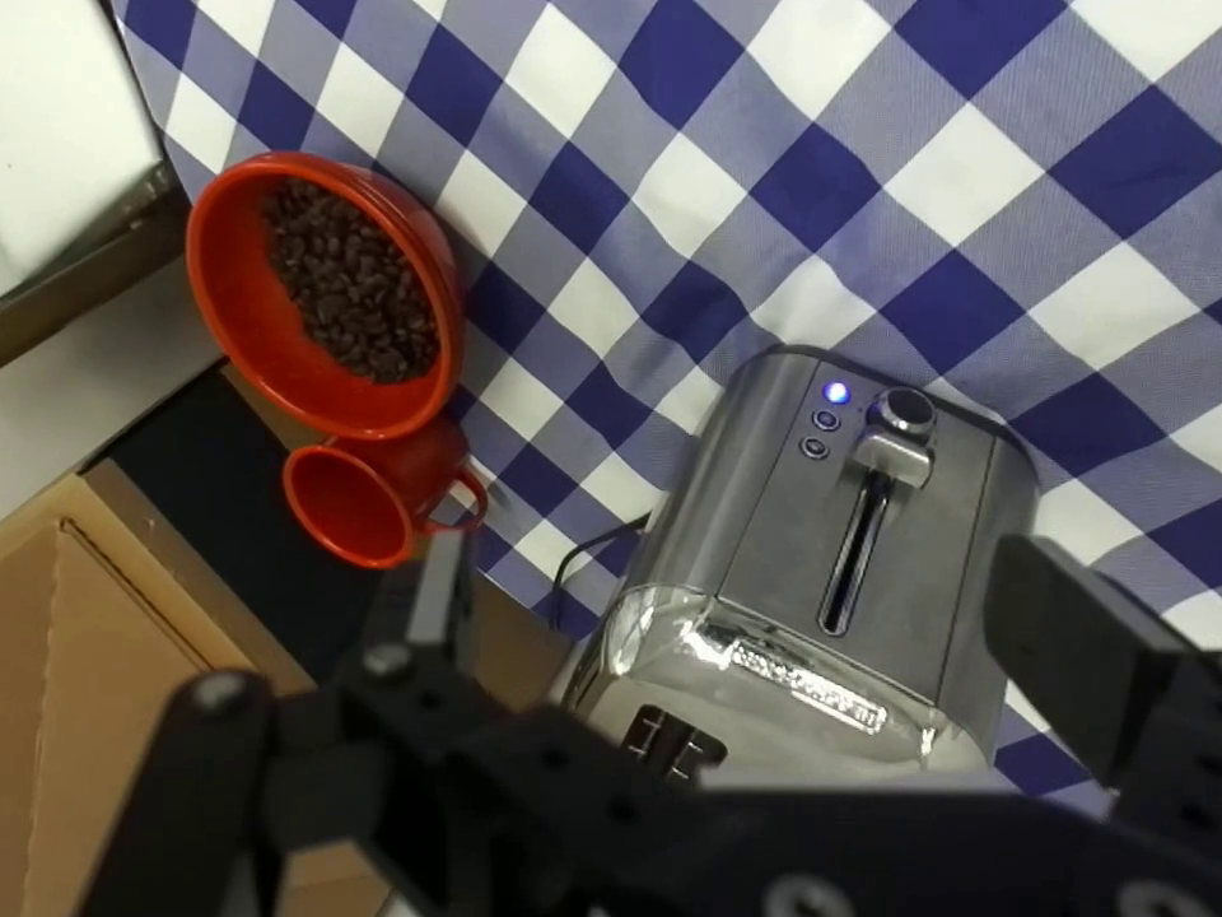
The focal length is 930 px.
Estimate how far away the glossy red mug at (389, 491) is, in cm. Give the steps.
Real size ≈ 10.6 cm
Endpoints: (301, 524), (462, 464)
Size in pixels = sqrt((462 - 301)^2 + (524 - 464)^2) = 172 px
Distance from the camera = focal length * real size / size in pixels = 930 * 10.6 / 172 = 57.3 cm
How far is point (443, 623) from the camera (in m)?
0.13
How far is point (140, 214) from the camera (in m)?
0.83
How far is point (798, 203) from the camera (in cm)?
41.1
